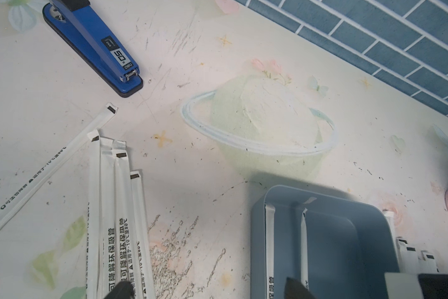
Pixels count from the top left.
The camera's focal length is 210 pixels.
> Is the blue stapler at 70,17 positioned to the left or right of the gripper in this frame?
left
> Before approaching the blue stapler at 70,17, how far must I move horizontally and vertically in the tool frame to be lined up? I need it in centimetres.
left: 15.5 / up: 11.8
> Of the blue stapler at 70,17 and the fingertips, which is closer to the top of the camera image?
the blue stapler at 70,17
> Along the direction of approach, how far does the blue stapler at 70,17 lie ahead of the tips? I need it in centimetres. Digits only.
22.3
